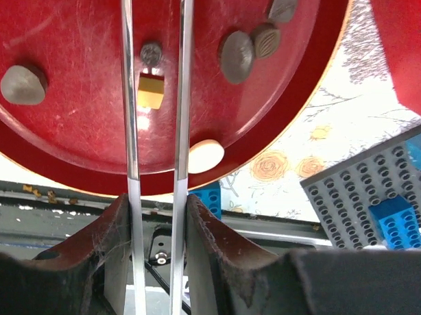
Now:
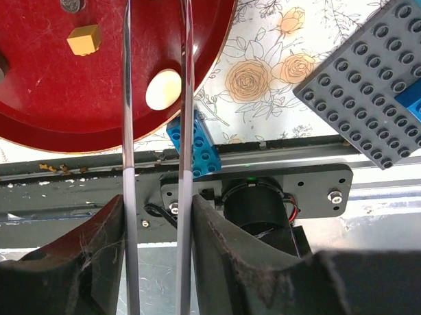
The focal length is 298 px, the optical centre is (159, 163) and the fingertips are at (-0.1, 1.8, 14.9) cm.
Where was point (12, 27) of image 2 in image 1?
[71, 53]
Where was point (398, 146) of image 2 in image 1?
[357, 241]
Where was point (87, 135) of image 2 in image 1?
[100, 173]
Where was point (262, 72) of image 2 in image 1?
[283, 162]
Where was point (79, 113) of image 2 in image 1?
[102, 152]
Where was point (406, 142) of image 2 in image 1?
[361, 240]
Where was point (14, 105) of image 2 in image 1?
[32, 125]
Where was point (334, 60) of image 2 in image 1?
[341, 170]
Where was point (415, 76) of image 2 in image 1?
[387, 197]
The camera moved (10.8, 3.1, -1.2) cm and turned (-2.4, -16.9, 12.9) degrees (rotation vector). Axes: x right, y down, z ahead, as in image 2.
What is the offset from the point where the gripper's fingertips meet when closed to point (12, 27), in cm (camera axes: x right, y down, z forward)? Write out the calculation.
In image 1: (71, 53)
Lens distortion: small
With the camera's turn undone = (71, 53) rotated by (2.4, 16.9, -12.9) degrees = (137, 57)
Shift in x = 137 - 12 = 125 px
Pixels from centre = 137 - 159 = -22 px
Depth = (focal length × move right - pixels from centre × move ahead) / shift = (298 × 10.8 - (-22) × (-1.2)) / 125 = (3218.4 - 26.4) / 125 = 3192 / 125 = 25.5 cm
Right of the camera ≈ -12.8 cm
Down from the camera ≈ -11.8 cm
Offset = (right, down, depth) - fingertips = (-12.8, -11.8, 25.5) - (-0.1, 1.8, 14.9) = (-12.7, -13.6, 10.6) cm
If I closed now, would that point be between the fingertips? no
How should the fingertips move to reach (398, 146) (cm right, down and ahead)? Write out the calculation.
In image 1: (357, 241)
Lens distortion: small
With the camera's turn undone = (357, 241) rotated by (2.4, 16.9, -12.9) degrees = (534, 178)
Shift in x = 534 - 398 = 136 px
Pixels from centre = 534 - 159 = 375 px
Depth = (focal length × move right - pixels from centre × move ahead) / shift = (298 × 10.8 - 375 × (-1.2)) / 136 = (3218.4 - (-450)) / 136 = 3668.4 / 136 = 27.0 cm
Right of the camera ≈ 22.0 cm
Down from the camera ≈ -1.6 cm
Offset = (right, down, depth) - fingertips = (22.0, -1.6, 27.0) - (-0.1, 1.8, 14.9) = (22.1, -3.4, 12.1) cm
If I closed now, would that point be between the fingertips? no
